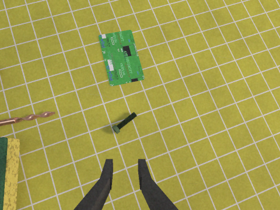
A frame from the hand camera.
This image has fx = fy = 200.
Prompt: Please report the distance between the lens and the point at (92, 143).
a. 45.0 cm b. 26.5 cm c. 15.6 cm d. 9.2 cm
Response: b. 26.5 cm

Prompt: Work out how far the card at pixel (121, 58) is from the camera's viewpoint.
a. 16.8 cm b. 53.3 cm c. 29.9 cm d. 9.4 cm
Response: c. 29.9 cm

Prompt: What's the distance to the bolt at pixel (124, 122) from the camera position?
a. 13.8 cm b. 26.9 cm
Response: b. 26.9 cm

